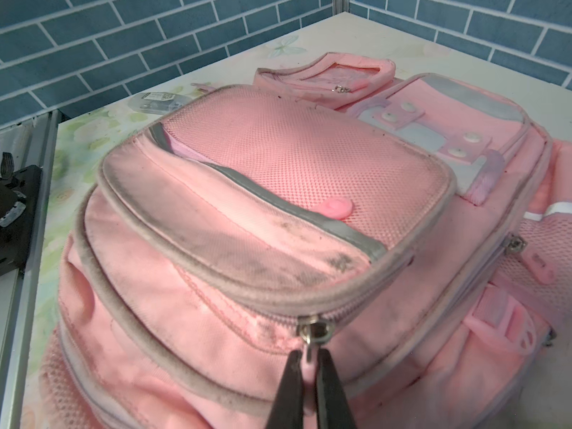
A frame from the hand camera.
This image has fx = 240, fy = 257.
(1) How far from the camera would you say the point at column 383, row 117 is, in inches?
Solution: around 8.8 in
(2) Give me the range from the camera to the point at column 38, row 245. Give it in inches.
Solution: around 13.1 in
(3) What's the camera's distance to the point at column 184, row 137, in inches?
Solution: around 7.0 in
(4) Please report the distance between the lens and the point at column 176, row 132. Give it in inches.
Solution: around 7.2 in
